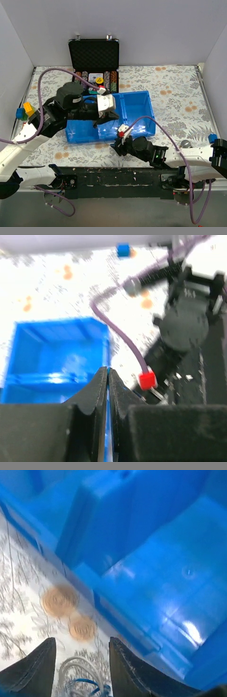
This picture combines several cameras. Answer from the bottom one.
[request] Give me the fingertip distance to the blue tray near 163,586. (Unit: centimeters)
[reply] 15.3
